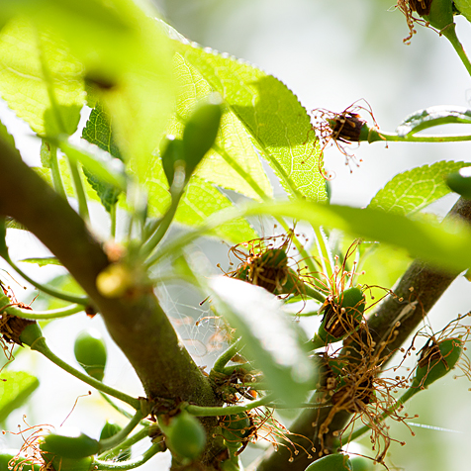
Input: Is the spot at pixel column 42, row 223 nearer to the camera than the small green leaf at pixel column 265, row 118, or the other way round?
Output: the spot at pixel column 42, row 223
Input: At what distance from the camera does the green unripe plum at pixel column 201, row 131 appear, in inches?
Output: approximately 6.9 in
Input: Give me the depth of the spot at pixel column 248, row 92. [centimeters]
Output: approximately 22.1 cm
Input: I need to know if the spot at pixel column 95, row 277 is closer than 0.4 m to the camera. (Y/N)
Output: Y
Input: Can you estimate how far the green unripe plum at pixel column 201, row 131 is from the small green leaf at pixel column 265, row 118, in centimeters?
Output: approximately 5.1 cm
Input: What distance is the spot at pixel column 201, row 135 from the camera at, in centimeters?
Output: approximately 17.6 cm
